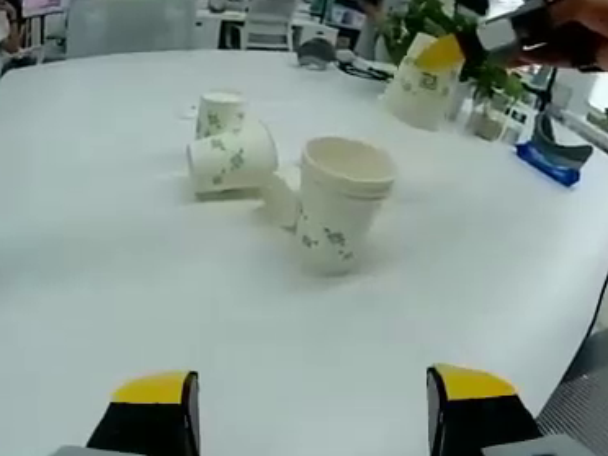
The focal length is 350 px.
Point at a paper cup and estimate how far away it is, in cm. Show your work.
Pixel: (234, 159)
Edge pixels: (190, 170), (274, 149)
Span in the image = sqrt((274 - 190)^2 + (170 - 149)^2) = 87 px
Actual span: about 8.7 cm
Depth = focal length * actual span / span in the image = 350 * 8.7 / 87 = 35.0 cm
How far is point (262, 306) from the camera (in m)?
0.250
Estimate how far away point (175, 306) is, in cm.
23.2
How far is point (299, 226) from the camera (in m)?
0.288
